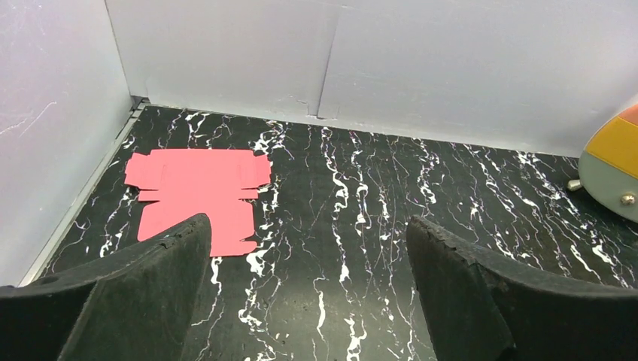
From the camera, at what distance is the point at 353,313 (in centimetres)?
42.3

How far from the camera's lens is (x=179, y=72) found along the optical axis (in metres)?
0.648

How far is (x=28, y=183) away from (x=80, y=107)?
15.5 cm

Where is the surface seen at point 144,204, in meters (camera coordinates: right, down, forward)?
(-0.255, 0.032, 0.487)

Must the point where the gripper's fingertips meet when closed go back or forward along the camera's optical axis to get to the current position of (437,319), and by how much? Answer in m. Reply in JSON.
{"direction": "back", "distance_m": 0.035}

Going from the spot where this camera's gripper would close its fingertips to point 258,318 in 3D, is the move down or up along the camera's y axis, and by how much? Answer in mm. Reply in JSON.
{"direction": "down", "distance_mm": 148}

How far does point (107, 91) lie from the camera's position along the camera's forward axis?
0.581m

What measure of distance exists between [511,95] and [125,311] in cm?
81.3

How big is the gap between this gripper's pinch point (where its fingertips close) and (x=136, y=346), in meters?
0.082

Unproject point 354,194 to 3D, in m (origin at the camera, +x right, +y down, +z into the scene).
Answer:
(0.074, 0.019, 0.578)

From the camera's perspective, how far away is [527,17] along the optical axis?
59.0 cm

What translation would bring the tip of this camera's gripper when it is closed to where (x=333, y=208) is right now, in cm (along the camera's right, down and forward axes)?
(3.7, 2.4, 39.7)

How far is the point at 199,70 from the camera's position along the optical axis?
2.126ft

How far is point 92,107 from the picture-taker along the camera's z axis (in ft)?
1.761

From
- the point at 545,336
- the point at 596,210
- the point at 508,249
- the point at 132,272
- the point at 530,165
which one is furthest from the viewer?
the point at 530,165

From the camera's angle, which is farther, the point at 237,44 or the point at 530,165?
the point at 530,165

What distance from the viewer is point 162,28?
0.590 m

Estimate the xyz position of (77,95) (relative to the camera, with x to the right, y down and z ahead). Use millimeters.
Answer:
(-362, -136, 493)

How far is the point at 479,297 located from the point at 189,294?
10.0 centimetres

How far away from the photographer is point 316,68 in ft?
2.143

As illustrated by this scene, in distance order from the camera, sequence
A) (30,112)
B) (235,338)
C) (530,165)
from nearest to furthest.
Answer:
(235,338) → (30,112) → (530,165)

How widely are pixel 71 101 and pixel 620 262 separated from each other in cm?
94.2

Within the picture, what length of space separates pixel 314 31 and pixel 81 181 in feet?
1.537

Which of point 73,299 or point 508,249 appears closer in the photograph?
point 73,299

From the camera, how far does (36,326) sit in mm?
56

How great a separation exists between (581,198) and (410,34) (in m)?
0.500

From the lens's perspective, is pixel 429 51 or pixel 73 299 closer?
pixel 73 299
